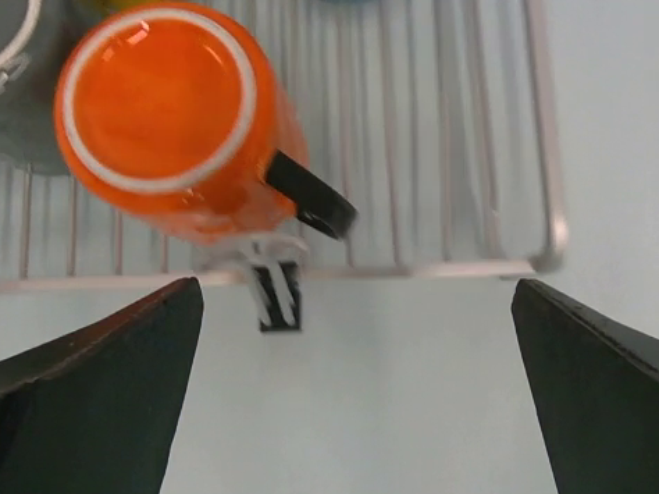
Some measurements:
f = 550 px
**Who is nearer to the camera, point (613, 170) or point (139, 53)?**
point (139, 53)

**Quick one: depth of point (288, 43)? Spell it out.**
thirty-three centimetres

**How far into the scene is point (405, 255), counting from the camera? Spell it out.**
thirty-two centimetres

**Range to point (378, 217)? Spell it out.**
thirty-two centimetres

**Has point (602, 178) got more than 20 centimetres of space between it and the camera? Reply YES or NO.**
YES

**Looking at this photo, what's the depth of point (401, 18)? Spell it out.**
thirty-three centimetres

**Based on this photo, what's the distance between point (378, 217) and point (139, 53)? Spell it out.**
sixteen centimetres

